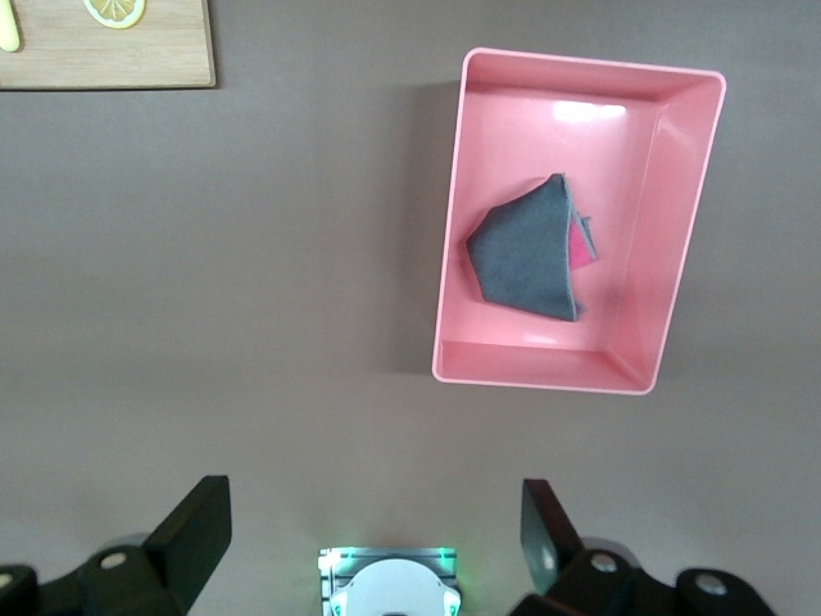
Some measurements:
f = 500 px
Teleop here, how wide is the bin at 674,220 so I can set the jaws (centimetres)?
25.2 centimeters
